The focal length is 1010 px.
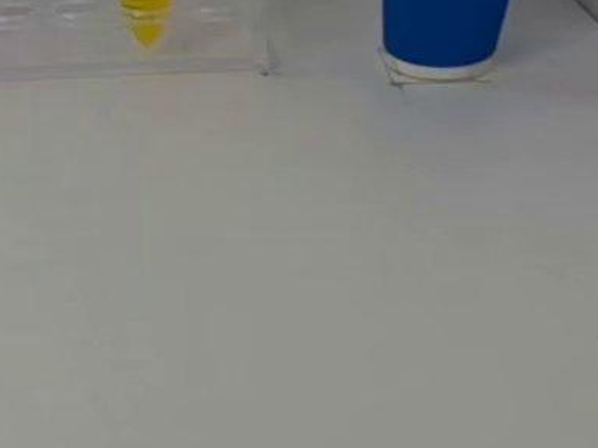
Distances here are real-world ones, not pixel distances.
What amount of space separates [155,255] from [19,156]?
0.111 meters

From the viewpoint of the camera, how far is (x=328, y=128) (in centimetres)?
50.1

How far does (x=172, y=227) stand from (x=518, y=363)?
150 millimetres

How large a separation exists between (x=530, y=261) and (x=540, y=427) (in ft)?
0.323

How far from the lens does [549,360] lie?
35.0 centimetres

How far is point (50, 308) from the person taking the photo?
364 millimetres

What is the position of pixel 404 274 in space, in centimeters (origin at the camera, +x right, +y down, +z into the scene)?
(3.9, 2.0, 39.3)

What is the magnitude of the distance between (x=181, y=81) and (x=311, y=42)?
0.293 feet

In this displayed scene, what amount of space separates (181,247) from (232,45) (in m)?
0.200

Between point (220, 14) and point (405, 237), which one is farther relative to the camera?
point (220, 14)

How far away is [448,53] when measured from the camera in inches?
21.24

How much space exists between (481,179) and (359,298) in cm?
11.2

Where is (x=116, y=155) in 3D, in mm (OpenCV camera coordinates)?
(-85, -32, 469)

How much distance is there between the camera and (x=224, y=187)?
0.446 m

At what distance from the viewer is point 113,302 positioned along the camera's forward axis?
0.368m

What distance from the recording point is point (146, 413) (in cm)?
31.6

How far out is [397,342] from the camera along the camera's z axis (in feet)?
1.165

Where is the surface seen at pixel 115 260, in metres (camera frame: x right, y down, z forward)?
(-0.073, 0.014, 0.393)

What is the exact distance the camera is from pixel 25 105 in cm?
51.4
